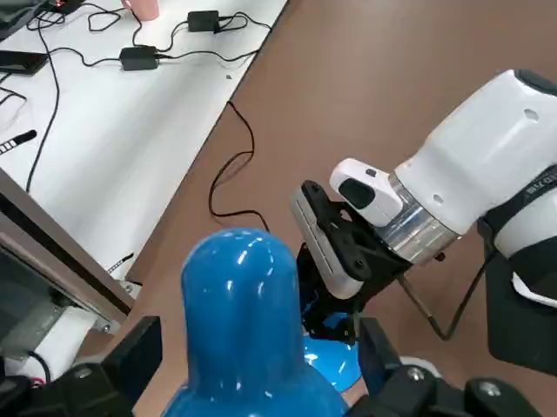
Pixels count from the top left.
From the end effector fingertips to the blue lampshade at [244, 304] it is 26 mm.
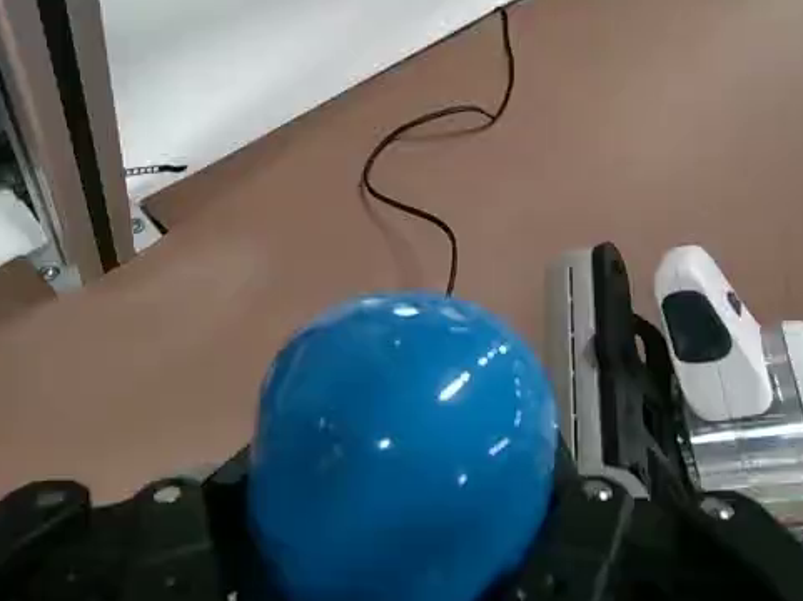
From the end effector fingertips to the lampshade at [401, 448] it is 58 mm.
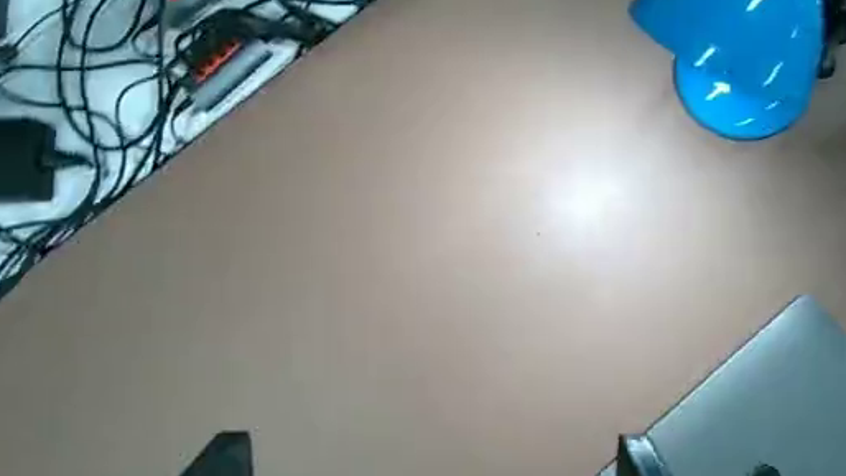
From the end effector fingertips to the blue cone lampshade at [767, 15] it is 287 mm.
